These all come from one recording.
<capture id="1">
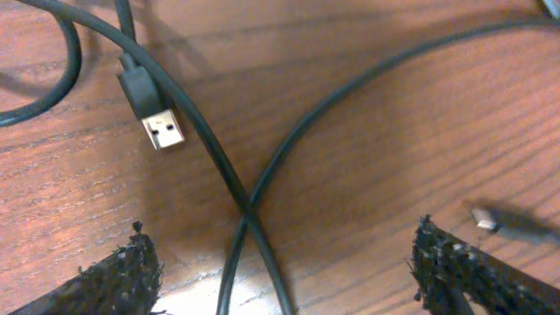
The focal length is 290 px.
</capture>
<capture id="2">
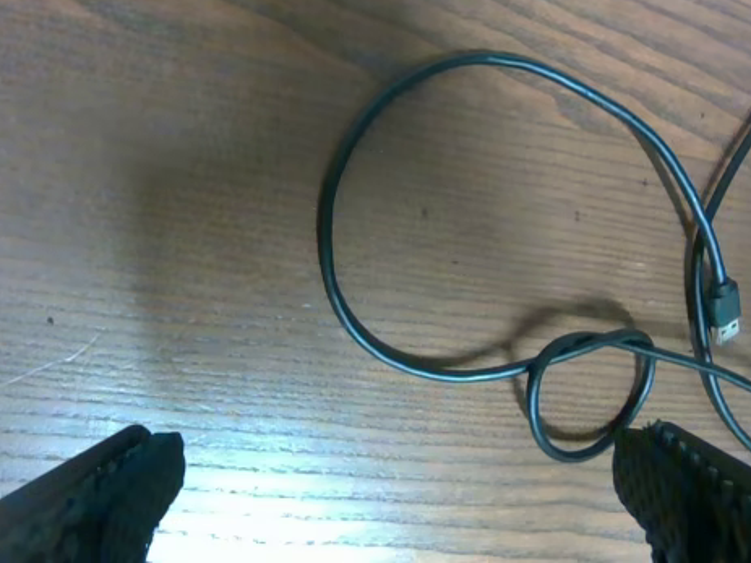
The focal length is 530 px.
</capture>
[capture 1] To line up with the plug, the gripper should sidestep left.
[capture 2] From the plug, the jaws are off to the left as seen in the photo.
